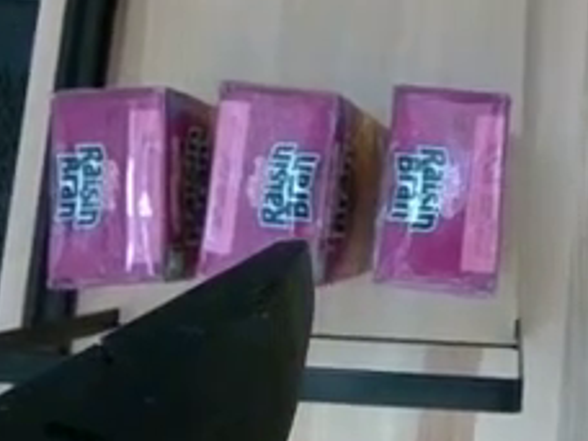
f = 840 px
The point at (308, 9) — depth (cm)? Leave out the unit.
43.7
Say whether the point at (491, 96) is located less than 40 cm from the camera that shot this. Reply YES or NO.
YES
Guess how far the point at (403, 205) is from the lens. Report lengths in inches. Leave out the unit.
11.7
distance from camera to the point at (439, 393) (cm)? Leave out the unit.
27.8
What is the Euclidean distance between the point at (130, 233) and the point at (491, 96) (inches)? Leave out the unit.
5.5
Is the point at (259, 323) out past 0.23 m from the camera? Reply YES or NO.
NO
